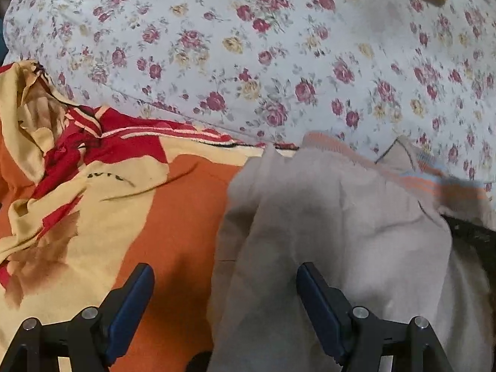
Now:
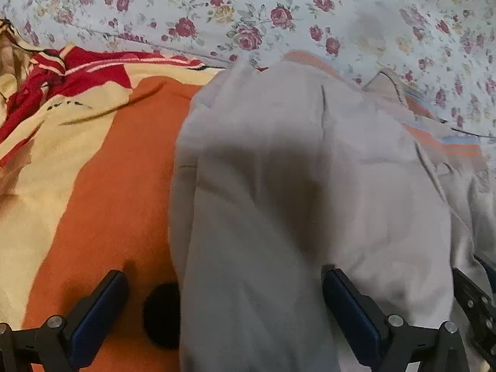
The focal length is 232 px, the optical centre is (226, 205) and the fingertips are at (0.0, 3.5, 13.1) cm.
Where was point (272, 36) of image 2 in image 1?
[296, 112]
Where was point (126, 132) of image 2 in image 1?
[166, 213]
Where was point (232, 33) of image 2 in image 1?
[260, 109]
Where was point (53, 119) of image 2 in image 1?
[95, 189]
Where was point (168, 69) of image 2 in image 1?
[201, 147]
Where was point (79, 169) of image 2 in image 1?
[126, 248]
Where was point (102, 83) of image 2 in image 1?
[139, 156]
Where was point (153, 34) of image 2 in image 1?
[185, 106]
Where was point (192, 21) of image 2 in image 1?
[222, 95]
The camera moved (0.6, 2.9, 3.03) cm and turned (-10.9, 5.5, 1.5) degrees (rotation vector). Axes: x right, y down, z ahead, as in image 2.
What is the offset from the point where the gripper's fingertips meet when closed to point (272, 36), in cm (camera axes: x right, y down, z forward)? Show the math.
Same point in image 1: (296, 112)
Lens distortion: too large to triangulate
Estimated depth ~ 20.8 cm
Right of the camera ~ 5.2 cm
Down from the camera ~ -19.1 cm
Offset = (right, down, depth) - fingertips = (5.2, -19.1, 20.8) - (0.0, 3.5, 13.1) = (5.2, -22.6, 7.7) cm
Between the fingers? no
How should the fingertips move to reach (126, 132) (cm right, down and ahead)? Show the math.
Same point in image 1: (166, 213)
Lens distortion: too large to triangulate
Estimated depth ~ 16.5 cm
Right of the camera ~ -7.9 cm
Down from the camera ~ -5.7 cm
Offset = (right, down, depth) - fingertips = (-7.9, -5.7, 16.5) - (0.0, 3.5, 13.1) = (-7.9, -9.2, 3.4) cm
Between the fingers? no
